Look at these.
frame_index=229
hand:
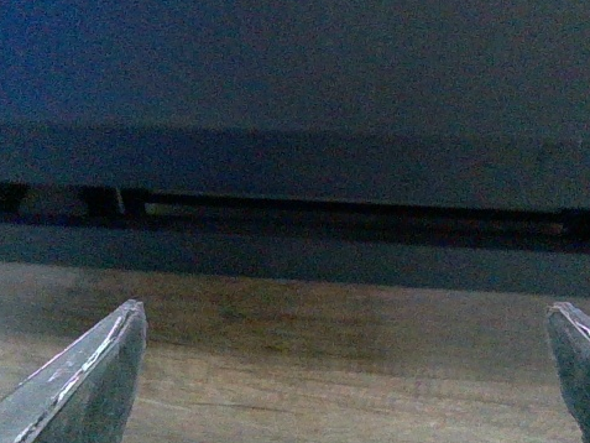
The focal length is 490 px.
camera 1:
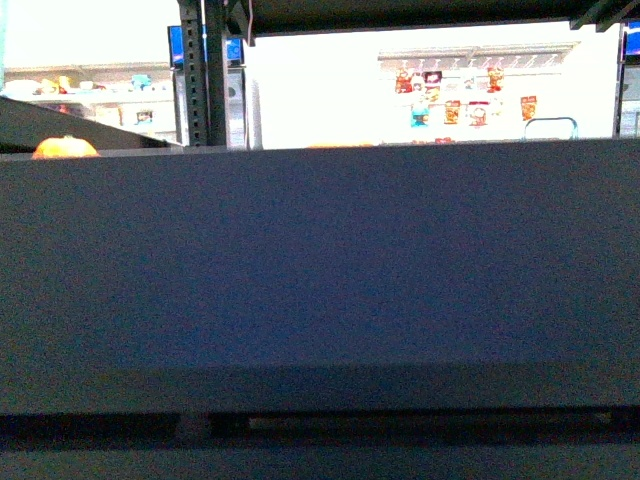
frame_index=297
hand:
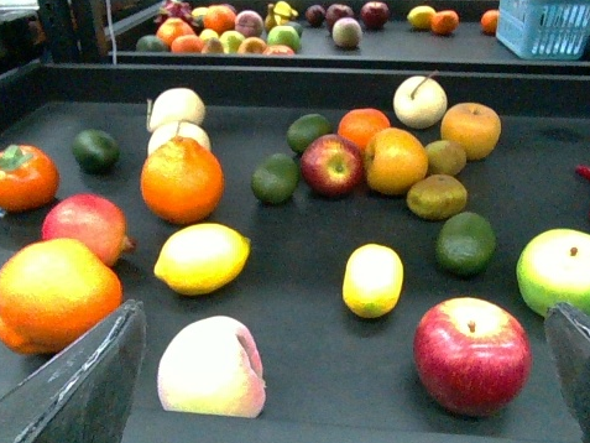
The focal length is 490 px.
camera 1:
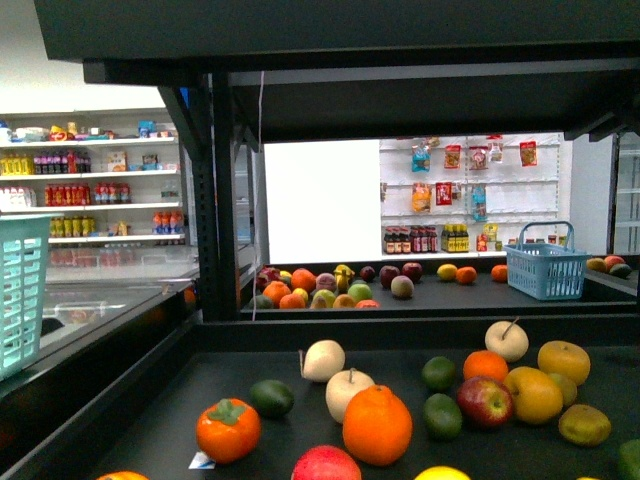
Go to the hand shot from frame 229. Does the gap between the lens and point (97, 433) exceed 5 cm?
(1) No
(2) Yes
(2) Yes

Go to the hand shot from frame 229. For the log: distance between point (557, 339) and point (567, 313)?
0.6 cm

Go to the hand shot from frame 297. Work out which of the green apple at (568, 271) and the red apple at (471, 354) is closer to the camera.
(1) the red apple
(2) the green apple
(1) the red apple

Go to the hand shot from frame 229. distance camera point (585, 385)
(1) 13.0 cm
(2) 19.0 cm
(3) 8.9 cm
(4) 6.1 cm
(3) 8.9 cm

